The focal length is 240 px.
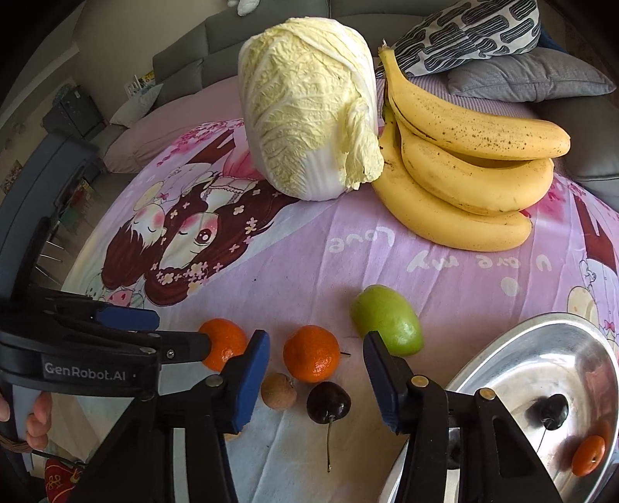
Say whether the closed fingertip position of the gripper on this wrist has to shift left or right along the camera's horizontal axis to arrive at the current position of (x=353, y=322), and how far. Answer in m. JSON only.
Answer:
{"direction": "right", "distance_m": 0.025}

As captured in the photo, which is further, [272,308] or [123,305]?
[123,305]

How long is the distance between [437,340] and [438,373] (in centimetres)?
2.3

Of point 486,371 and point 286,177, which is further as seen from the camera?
point 286,177

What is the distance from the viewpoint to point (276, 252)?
21.0 cm

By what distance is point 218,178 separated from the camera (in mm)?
289

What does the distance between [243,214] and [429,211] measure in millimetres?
184

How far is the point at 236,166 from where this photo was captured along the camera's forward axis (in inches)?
11.79

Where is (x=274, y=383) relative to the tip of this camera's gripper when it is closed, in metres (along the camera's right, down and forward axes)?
(-0.027, 0.035, 0.012)

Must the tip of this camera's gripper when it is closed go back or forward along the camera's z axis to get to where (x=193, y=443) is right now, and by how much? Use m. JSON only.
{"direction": "back", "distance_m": 0.084}

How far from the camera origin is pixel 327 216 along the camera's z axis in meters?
0.21

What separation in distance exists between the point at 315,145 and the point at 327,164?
0.02 metres

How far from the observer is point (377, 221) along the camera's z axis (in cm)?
19.9

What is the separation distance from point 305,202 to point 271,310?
11.8 cm

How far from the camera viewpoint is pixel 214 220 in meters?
0.25

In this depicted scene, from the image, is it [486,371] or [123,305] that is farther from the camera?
[123,305]

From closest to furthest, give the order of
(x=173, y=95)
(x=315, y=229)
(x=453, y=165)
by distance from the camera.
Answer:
(x=453, y=165)
(x=315, y=229)
(x=173, y=95)

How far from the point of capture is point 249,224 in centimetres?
23.8

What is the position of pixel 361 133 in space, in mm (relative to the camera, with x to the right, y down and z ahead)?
(28, -82, 121)

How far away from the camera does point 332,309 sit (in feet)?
0.57

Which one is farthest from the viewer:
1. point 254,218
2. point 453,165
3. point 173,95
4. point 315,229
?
point 173,95

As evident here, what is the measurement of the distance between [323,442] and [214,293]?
15.5 cm

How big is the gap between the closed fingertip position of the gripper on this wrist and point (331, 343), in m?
0.02

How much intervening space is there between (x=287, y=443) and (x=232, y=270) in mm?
155

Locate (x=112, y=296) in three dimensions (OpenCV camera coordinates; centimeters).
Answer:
(-27.9, 3.2, 23.9)

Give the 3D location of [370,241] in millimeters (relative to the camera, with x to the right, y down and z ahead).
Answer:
(47, -26, 192)

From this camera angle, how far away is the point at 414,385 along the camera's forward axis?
7.3 centimetres
